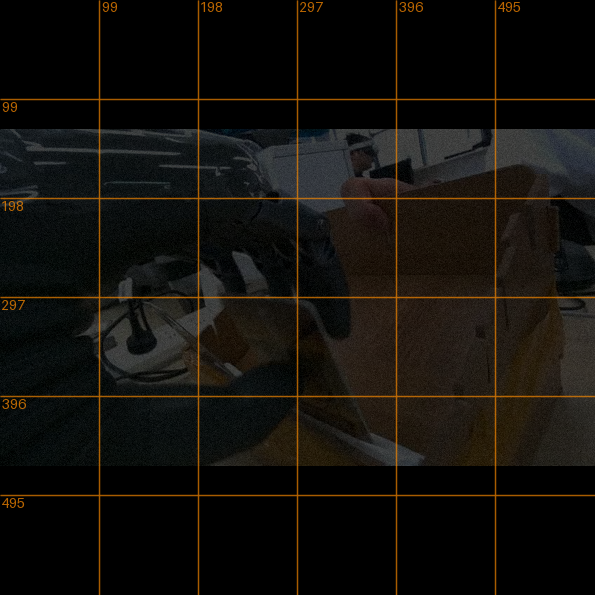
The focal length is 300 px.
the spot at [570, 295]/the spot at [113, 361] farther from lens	spot at [113, 361]
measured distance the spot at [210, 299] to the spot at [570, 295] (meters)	0.417
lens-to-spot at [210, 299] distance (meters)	0.442
